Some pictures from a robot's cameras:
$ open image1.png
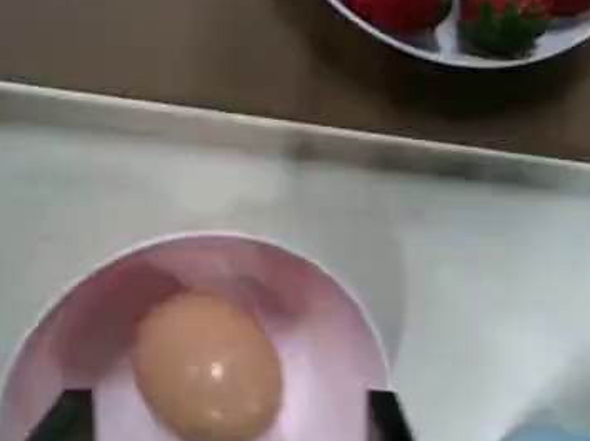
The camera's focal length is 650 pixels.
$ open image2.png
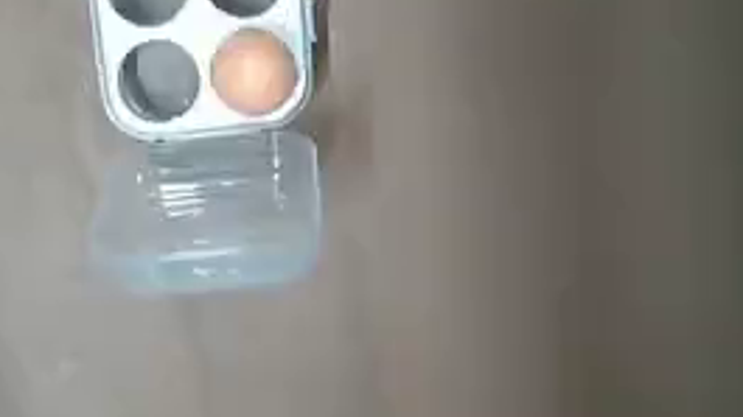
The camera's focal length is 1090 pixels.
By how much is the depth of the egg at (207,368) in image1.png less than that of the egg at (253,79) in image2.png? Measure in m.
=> 0.352 m.
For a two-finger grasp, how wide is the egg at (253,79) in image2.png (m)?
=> 0.039 m.
